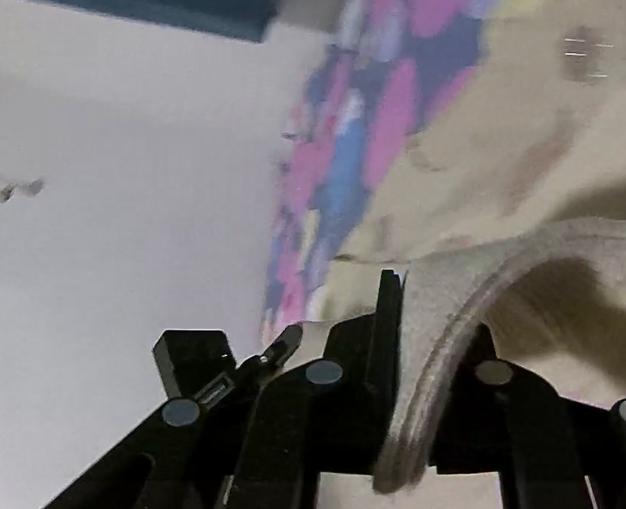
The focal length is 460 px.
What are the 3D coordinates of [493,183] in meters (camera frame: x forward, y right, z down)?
(0.245, 0.101, -0.039)

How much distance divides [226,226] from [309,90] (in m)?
0.487

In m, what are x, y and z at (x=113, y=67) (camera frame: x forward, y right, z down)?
(1.132, -0.580, -0.482)

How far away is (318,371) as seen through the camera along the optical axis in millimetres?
84

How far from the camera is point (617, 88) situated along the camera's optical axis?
15.2cm

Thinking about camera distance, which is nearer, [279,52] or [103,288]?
[279,52]

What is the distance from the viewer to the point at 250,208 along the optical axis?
4.434 feet

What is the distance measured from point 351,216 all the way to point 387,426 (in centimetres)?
47.5

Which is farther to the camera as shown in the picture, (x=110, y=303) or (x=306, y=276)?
(x=110, y=303)

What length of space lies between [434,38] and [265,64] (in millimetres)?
756

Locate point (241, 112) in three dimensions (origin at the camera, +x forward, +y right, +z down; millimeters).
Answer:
(1255, -212, -389)

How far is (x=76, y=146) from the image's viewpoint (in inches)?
51.32

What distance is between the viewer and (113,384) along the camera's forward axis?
127.0cm

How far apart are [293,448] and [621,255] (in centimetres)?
8.7

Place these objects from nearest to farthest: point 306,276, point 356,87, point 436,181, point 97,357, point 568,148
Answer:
point 568,148 → point 436,181 → point 356,87 → point 306,276 → point 97,357

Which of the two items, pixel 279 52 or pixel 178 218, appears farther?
pixel 178 218

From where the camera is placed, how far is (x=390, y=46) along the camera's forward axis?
48.6 cm

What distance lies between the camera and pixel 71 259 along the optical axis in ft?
4.179

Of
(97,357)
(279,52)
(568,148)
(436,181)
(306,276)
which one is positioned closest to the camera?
(568,148)

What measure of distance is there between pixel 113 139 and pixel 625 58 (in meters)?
1.423

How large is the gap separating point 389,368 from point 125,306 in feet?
4.394

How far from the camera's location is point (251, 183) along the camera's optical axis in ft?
4.464

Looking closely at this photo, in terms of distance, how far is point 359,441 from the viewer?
0.071 m
